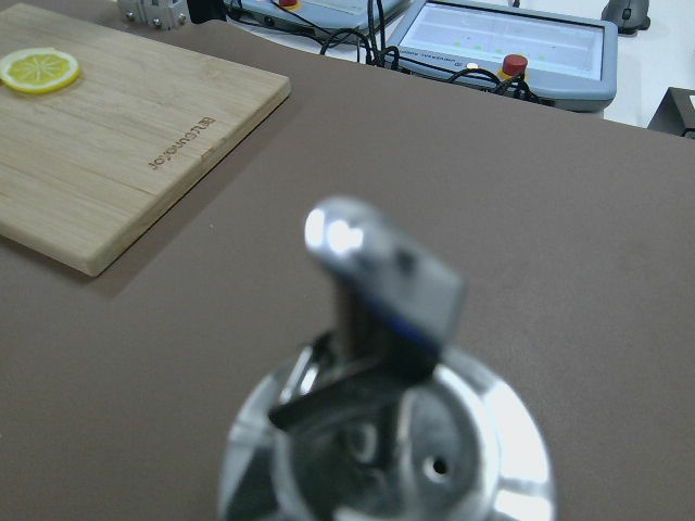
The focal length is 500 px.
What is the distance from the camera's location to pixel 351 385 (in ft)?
0.51

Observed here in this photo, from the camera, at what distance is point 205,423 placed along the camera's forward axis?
0.815 feet

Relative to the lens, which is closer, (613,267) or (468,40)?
(613,267)

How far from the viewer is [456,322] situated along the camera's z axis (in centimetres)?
29.1

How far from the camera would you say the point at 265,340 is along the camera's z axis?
0.28 metres

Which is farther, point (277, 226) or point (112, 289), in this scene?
point (277, 226)

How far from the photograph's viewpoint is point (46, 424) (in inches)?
9.69

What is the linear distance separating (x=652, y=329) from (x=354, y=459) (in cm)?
20.8

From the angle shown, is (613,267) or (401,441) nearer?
(401,441)

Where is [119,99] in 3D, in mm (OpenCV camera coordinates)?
(-186, -130, 409)

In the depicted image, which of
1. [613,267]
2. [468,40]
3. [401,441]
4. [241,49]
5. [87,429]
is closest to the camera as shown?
[401,441]

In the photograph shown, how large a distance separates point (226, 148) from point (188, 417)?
8.27 inches

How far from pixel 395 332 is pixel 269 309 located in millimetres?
163

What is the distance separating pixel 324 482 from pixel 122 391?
0.13 m

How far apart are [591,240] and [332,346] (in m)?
0.23

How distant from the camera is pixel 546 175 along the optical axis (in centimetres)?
38.2

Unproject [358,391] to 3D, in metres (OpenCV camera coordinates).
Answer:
(0.003, 0.041, 0.155)

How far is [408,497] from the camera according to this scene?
7.07 inches

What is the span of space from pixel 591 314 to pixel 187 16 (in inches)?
18.88

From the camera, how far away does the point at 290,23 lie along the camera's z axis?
0.72 metres

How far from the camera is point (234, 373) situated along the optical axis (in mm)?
267

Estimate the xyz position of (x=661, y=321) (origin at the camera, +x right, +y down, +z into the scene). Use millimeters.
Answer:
(184, 37, 295)

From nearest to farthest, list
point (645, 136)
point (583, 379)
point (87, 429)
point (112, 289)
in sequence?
point (87, 429)
point (583, 379)
point (112, 289)
point (645, 136)
